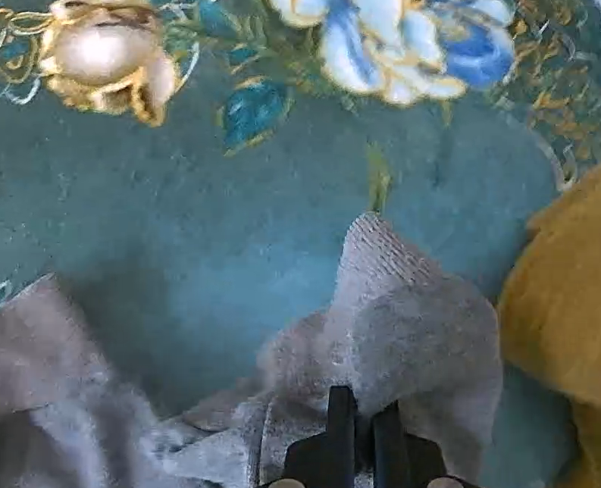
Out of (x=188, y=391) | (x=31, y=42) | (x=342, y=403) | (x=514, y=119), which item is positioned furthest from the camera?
(x=514, y=119)

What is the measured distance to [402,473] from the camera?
0.079 metres

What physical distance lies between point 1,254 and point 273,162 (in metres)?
0.164

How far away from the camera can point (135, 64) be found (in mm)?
266

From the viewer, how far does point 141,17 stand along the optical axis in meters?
0.275

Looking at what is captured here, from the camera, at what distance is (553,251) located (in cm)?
24.6

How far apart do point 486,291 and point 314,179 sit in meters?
0.124

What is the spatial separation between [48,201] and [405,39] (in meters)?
0.259

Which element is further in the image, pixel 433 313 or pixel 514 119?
pixel 514 119

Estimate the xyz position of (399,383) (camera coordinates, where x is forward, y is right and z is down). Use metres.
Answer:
(0.106, 0.023, 0.033)

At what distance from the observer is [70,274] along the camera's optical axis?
22.4cm

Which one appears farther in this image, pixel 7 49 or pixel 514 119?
pixel 514 119

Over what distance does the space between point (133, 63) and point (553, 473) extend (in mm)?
379

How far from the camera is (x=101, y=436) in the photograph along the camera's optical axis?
18.4cm

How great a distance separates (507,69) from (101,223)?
0.309 metres

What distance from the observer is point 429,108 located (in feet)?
0.979

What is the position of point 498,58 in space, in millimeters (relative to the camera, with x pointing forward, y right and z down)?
(326, 152, -150)

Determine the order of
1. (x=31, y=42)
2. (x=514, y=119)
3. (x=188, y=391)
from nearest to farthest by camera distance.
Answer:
(x=188, y=391) < (x=31, y=42) < (x=514, y=119)

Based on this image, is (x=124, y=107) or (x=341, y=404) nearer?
(x=341, y=404)

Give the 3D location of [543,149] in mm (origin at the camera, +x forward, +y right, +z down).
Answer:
(309, 178, -74)

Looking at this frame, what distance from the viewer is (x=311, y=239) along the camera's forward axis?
257 mm

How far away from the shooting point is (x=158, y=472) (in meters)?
0.186

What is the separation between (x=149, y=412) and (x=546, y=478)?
24.6 cm
